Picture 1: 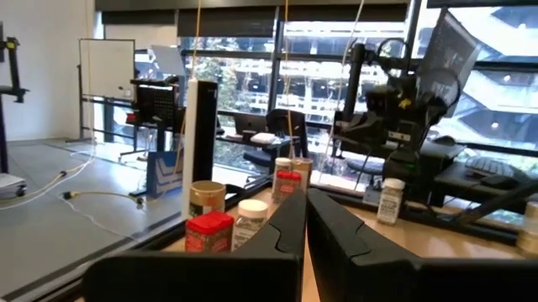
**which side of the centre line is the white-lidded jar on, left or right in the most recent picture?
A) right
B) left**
A)

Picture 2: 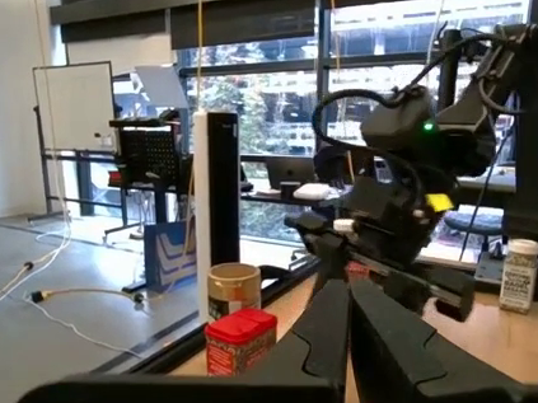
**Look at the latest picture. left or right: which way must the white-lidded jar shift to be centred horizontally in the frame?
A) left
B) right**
A)

